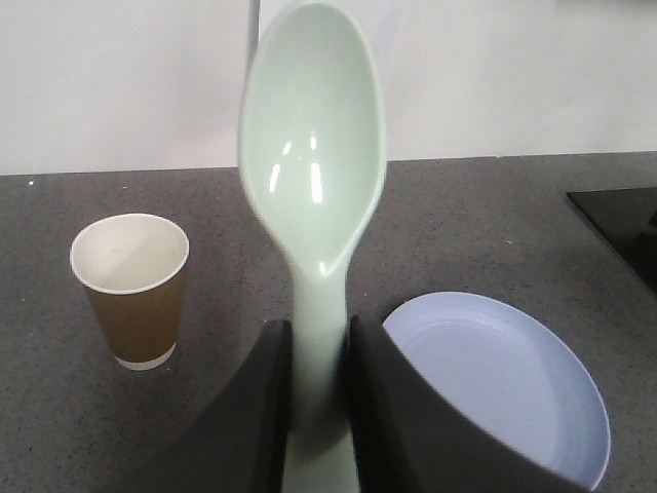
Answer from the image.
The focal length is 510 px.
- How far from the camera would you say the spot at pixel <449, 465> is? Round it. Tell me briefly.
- Looks like 6 centimetres.
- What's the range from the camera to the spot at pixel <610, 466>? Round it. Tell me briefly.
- 47 centimetres.
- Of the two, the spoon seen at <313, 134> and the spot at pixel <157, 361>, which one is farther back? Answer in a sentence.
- The spot at pixel <157, 361> is farther.
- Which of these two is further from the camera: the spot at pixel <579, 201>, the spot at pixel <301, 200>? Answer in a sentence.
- That's the spot at pixel <579, 201>.
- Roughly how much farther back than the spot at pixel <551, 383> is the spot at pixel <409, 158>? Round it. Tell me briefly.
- 29 centimetres more distance.
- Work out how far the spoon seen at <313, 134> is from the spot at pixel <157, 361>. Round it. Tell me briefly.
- Close to 40 centimetres.
